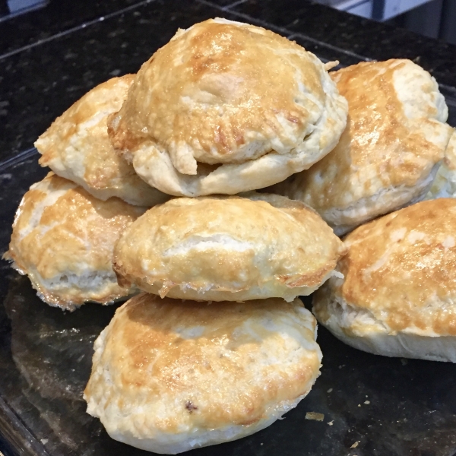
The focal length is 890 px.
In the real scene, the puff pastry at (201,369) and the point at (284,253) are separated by 65 millimeters, point to point.
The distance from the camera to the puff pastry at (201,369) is 401 millimeters.
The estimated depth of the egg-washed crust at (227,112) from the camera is 416 millimeters.
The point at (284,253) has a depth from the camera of 399 millimeters.
